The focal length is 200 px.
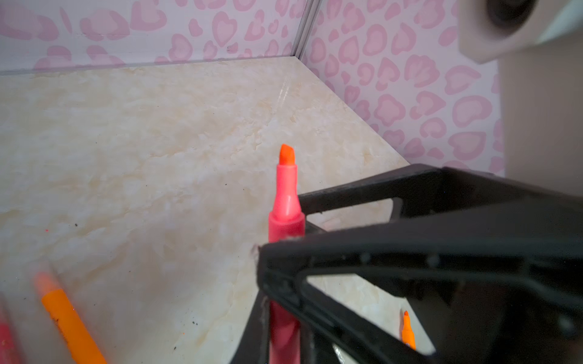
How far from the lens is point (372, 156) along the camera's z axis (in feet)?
1.739

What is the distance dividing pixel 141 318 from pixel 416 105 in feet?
2.333

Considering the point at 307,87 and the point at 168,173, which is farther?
the point at 307,87

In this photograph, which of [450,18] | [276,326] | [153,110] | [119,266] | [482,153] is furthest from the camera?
[482,153]

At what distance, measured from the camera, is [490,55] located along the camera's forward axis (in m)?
0.072

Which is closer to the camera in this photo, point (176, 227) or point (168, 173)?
point (176, 227)

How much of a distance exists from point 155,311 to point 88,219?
13.5 cm

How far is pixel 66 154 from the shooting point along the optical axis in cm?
28.2

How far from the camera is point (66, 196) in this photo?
0.255 metres

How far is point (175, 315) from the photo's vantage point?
0.227m

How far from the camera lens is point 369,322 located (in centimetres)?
6.6

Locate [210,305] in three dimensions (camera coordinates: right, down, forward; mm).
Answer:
(-87, 138, 242)

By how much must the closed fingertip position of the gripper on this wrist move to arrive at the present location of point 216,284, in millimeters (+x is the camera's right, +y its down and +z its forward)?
(-84, 69, 162)

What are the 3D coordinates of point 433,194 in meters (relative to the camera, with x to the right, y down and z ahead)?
(0.072, 0.006, 0.098)

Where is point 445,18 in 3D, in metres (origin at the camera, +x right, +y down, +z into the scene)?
(0.371, -0.351, 0.467)

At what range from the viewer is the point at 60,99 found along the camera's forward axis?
326 millimetres

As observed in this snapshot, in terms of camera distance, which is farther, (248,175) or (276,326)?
(248,175)

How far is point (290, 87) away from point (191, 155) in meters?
0.363

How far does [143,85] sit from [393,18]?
62.0cm

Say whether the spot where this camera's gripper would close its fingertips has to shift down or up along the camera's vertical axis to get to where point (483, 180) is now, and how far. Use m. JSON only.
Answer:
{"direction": "up", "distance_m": 0.051}

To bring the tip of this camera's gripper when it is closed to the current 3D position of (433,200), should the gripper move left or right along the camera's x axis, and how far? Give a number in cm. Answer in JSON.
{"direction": "right", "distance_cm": 7.3}

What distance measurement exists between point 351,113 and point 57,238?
0.658 m

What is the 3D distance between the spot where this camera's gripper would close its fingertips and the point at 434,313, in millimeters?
67

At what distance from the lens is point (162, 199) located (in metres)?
0.293

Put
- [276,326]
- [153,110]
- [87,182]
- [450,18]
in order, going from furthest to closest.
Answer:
[450,18], [153,110], [87,182], [276,326]

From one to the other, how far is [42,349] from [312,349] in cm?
27.4

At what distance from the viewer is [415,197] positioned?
0.098m
